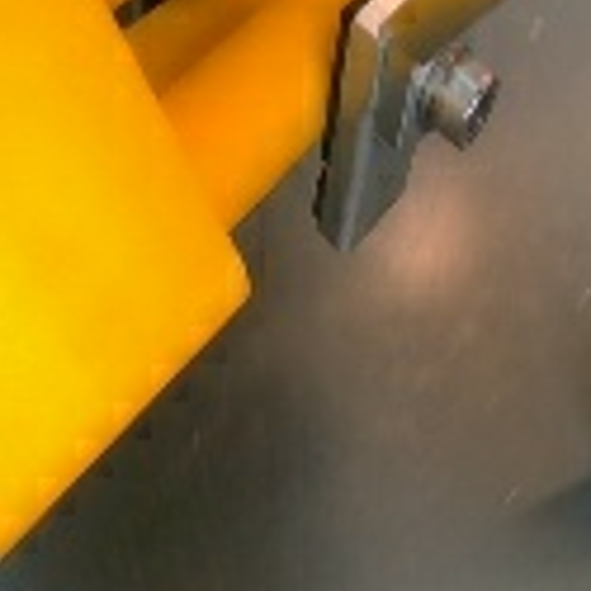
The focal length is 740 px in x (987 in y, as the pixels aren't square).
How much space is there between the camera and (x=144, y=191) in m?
0.091

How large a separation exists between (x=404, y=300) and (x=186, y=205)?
0.314 ft

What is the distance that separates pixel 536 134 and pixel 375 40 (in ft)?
0.369

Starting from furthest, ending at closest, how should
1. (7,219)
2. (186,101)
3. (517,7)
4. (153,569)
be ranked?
(517,7) → (153,569) → (186,101) → (7,219)

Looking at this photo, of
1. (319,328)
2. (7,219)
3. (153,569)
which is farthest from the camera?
(319,328)

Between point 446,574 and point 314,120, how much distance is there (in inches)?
3.07

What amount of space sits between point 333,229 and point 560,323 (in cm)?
7.7

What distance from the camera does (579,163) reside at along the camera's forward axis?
201 millimetres

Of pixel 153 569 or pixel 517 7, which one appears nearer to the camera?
pixel 153 569

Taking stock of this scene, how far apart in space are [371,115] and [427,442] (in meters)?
0.072

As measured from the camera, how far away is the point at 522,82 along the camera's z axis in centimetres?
21.1

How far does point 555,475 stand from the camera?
165 mm

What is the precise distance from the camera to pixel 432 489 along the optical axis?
6.37 inches

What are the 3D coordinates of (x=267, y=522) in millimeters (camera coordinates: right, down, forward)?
(-6, 35, 156)

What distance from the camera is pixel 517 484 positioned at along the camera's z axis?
0.164 metres

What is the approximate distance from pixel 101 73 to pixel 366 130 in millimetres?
41

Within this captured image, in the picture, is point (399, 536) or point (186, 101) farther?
point (399, 536)

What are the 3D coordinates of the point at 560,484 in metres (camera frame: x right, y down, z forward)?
(0.055, 0.030, 0.164)

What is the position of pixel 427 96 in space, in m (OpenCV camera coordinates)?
(0.019, -0.022, 0.111)

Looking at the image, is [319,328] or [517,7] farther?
[517,7]

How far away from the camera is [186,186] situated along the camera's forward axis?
0.308 feet

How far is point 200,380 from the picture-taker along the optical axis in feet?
0.552

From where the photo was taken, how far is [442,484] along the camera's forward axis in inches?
6.39
